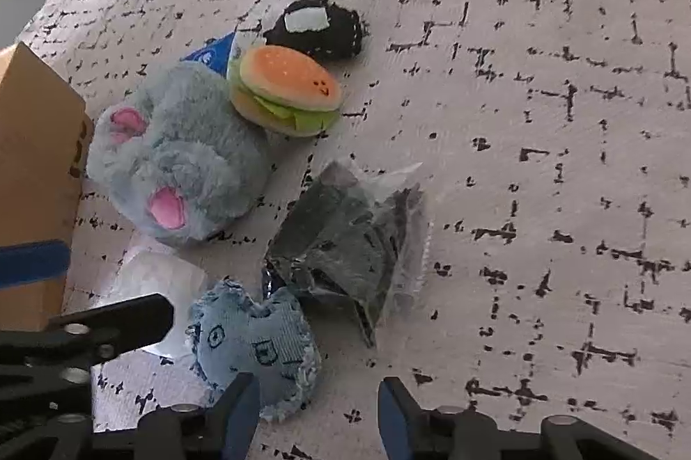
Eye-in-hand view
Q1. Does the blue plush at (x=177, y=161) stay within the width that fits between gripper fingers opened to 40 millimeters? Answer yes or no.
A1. no

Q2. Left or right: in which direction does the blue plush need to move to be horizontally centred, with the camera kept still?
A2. right

